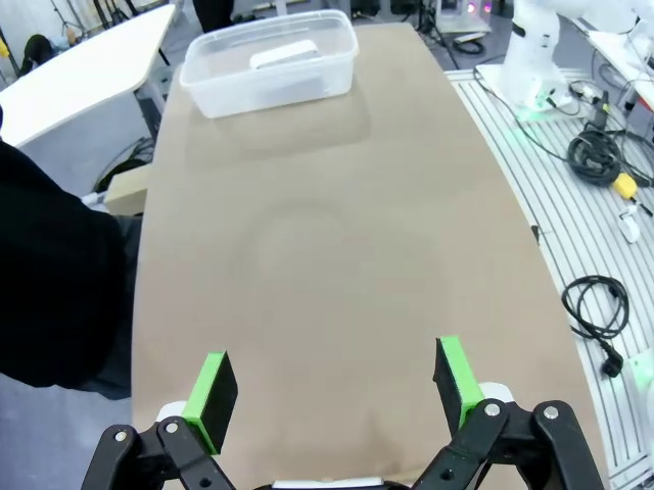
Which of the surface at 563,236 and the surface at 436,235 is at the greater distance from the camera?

surface at 563,236

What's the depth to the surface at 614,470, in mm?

411

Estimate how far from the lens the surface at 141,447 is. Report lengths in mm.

88

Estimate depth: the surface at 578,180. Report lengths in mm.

694

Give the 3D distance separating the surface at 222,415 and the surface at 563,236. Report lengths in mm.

717

